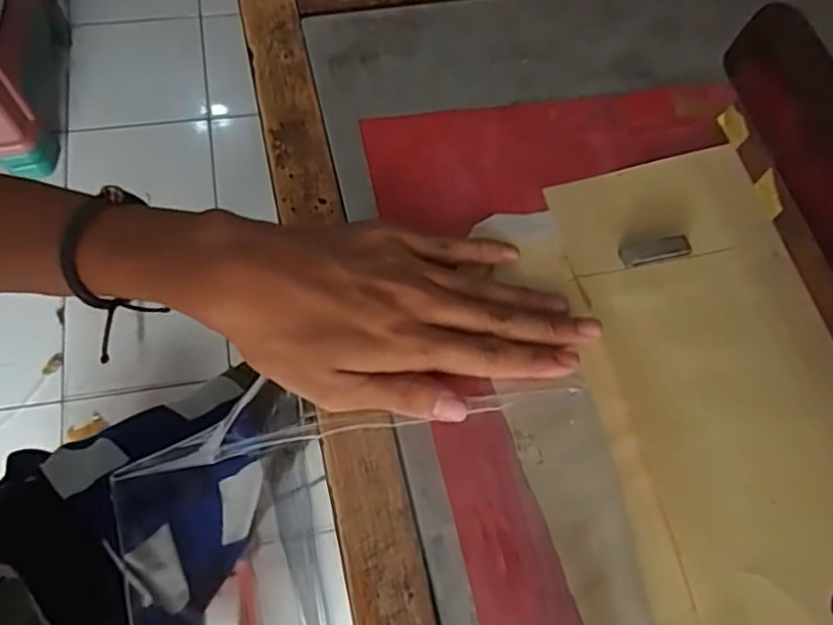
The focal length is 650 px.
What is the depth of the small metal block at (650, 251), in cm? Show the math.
Edges: (618, 255), (690, 243)
Actual size ≈ 3.8 cm
Size in pixels = sqrt((690 - 618)^2 + (255 - 243)^2) = 73 px
Distance from the camera = focal length * actual size / size in pixels = 650 * 3.8 / 73 = 33.8 cm
